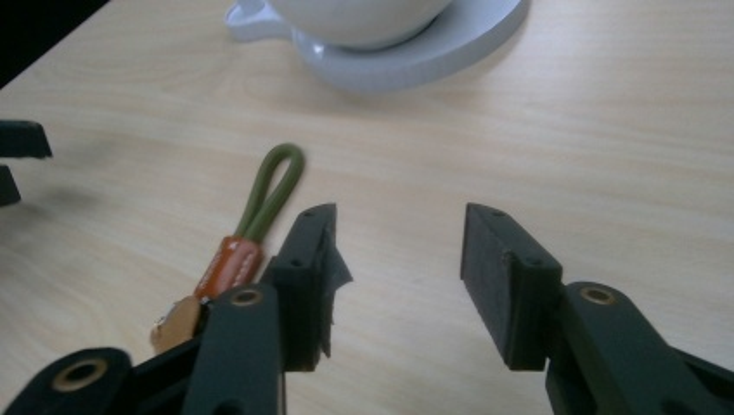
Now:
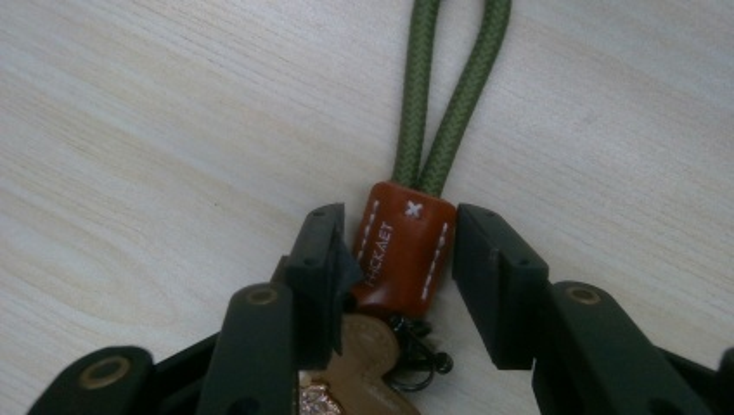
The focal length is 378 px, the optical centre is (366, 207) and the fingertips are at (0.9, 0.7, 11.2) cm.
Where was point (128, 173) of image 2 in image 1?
[108, 263]
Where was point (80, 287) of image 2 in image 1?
[61, 335]
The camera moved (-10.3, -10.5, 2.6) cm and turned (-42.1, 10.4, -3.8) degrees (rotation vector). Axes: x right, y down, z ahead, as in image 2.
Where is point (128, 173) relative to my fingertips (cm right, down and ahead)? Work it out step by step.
Match in image 1: (108, 263)
Lens distortion: small
Corrected for the turn = (108, 263) rotated by (42.1, -10.4, 3.8) degrees = (-84, -97)
Parallax in y = -97 - 173 = -270 px
Pixels from centre = -97 - 207 = -304 px
Depth = (focal length * move down - pixels from centre * move ahead) / parallax = (378 * (-10.5) - (-304) * 2.6) / (-270) = (-3969 - (-790.4)) / (-270) = -3178.6 / (-270) = 11.8 cm
Right of the camera = (x - centre x) * depth / focal length = (128 - 366) * 11.8 / 378 = -7.4 cm
Down from the camera = (y - centre y) * depth / focal length = (173 - 207) * 11.8 / 378 = -1.1 cm
From the fingertips = (right, down, depth) - fingertips = (-7.4, -1.1, 11.8) - (0.9, 0.7, 11.2) = (-8.3, -1.8, 0.6) cm
Between the fingers? no
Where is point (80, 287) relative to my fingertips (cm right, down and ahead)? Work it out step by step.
Match in image 1: (61, 335)
Lens distortion: small
Corrected for the turn = (61, 335) rotated by (42.1, -10.4, 3.8) degrees = (-95, 9)
Parallax in y = 9 - 287 = -278 px
Pixels from centre = 9 - 207 = -198 px
Depth = (focal length * move down - pixels from centre * move ahead) / parallax = (378 * (-10.5) - (-198) * 2.6) / (-278) = (-3969 - (-514.8)) / (-278) = -3454.2 / (-278) = 12.4 cm
Right of the camera = (x - centre x) * depth / focal length = (80 - 366) * 12.4 / 378 = -9.4 cm
Down from the camera = (y - centre y) * depth / focal length = (287 - 207) * 12.4 / 378 = 2.6 cm
From the fingertips = (right, down, depth) - fingertips = (-9.4, 2.6, 12.4) - (0.9, 0.7, 11.2) = (-10.3, 1.9, 1.2) cm
Between the fingers? no
